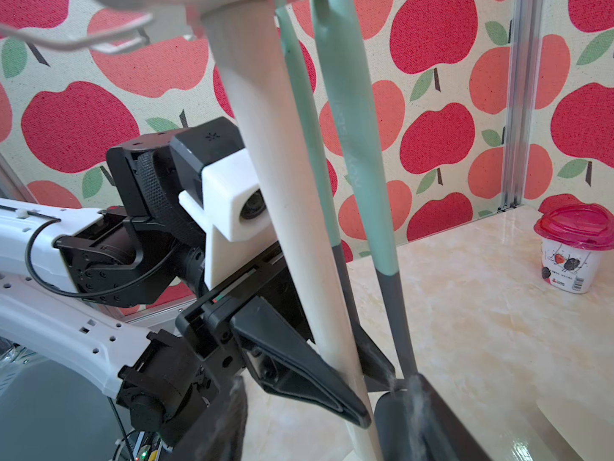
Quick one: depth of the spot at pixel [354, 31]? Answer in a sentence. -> In camera coordinates, the spot at pixel [354, 31] has a depth of 86 mm.
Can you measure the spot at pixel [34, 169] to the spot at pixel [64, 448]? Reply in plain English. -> Straight-line distance, the spot at pixel [34, 169] to the spot at pixel [64, 448]: 450 mm.
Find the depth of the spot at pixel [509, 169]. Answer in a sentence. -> The scene depth at the spot at pixel [509, 169] is 673 mm.
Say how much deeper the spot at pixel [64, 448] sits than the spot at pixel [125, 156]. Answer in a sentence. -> The front-to-back separation from the spot at pixel [125, 156] back to the spot at pixel [64, 448] is 275 mm.
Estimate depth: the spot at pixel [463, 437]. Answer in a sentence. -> As far as I can tell, the spot at pixel [463, 437] is 67 mm from the camera.
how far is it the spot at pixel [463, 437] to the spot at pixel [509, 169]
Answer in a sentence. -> A straight line from the spot at pixel [463, 437] to the spot at pixel [509, 169] would be 787 mm long.
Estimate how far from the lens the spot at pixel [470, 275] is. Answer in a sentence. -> The z-distance from the camera to the spot at pixel [470, 275] is 521 mm.
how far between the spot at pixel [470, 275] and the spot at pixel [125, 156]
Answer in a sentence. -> The Euclidean distance from the spot at pixel [470, 275] to the spot at pixel [125, 156] measures 555 mm.
